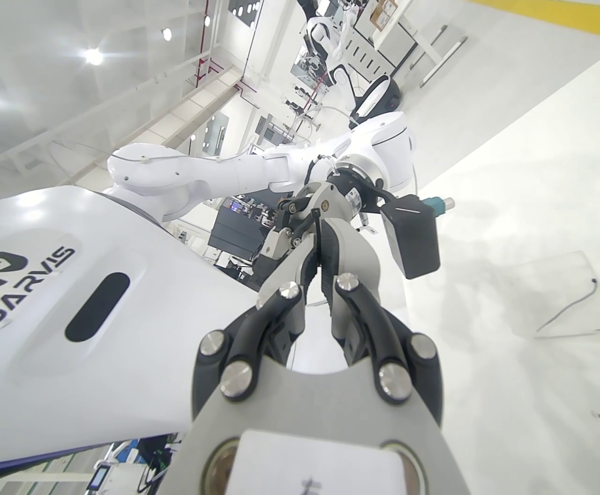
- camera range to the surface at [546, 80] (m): 1.153
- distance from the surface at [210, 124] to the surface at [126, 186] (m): 6.668
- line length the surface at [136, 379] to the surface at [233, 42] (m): 7.588
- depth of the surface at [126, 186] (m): 0.348
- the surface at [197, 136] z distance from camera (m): 5.684
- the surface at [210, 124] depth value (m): 5.754
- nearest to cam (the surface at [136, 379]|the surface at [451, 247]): surface at [136, 379]
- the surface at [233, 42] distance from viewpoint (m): 5.476
